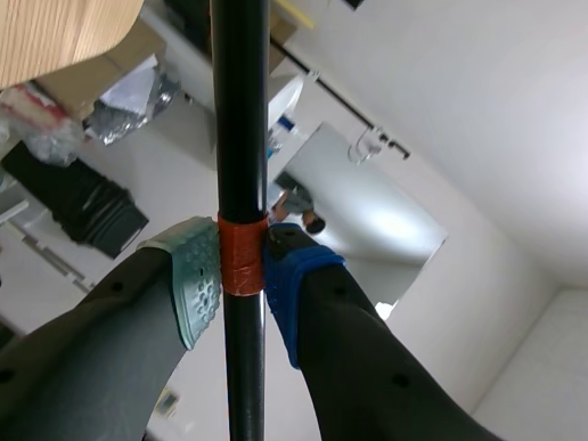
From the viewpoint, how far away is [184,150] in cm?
220.2

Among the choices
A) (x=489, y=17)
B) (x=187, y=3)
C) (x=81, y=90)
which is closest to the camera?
(x=489, y=17)

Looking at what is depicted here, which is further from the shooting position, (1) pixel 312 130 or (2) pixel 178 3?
(1) pixel 312 130

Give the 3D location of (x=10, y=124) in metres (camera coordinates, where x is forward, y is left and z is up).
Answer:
(1.718, 1.118, 0.378)

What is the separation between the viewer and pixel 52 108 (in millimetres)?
1635

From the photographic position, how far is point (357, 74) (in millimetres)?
2166

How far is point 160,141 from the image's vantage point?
2181 millimetres

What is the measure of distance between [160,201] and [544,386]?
6.698 ft

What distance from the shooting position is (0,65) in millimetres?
316

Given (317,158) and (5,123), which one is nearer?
(5,123)

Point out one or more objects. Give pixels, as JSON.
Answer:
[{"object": "rod", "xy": [238, 123]}]

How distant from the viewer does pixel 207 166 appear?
2221 mm

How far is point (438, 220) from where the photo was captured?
241.2 centimetres

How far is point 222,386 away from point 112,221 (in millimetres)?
982

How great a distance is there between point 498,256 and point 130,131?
1990 millimetres

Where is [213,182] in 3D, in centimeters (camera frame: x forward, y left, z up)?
(222.1, 40.1, 18.7)

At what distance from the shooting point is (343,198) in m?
2.346

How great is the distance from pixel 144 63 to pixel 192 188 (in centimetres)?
66.0
